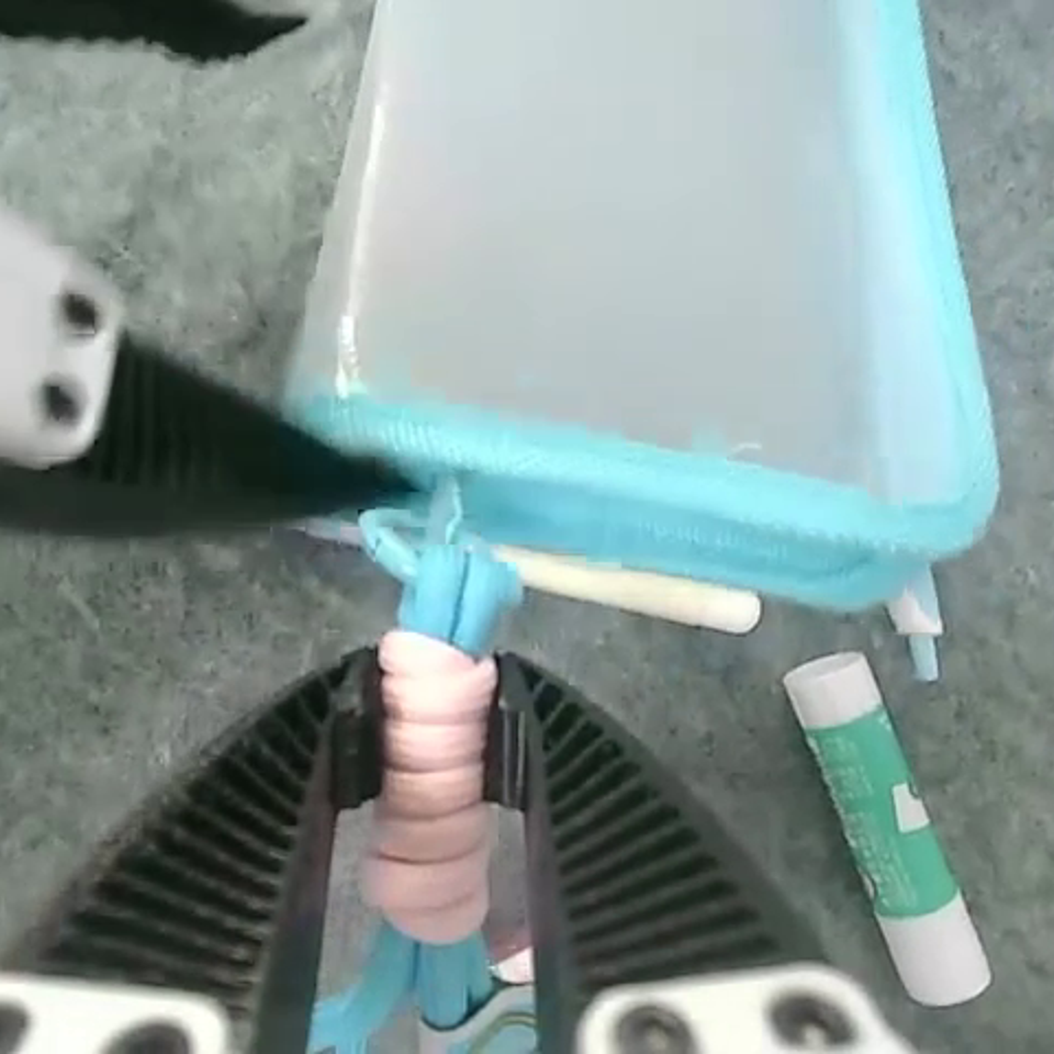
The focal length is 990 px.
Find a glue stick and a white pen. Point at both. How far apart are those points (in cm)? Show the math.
Glue stick: pixel (888, 824), depth ≈ 22.7 cm
White pen: pixel (635, 589), depth ≈ 23.5 cm
Gap across the image ≈ 7.7 cm
Depth gap = 23.5 - 22.7 = 0.8 cm
Distance = √(gap across the image² + depth gap²) = √(7.7² + 0.8²) = 7.7 cm
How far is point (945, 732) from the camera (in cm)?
25.0
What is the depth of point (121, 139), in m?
0.239
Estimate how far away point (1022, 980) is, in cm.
24.6
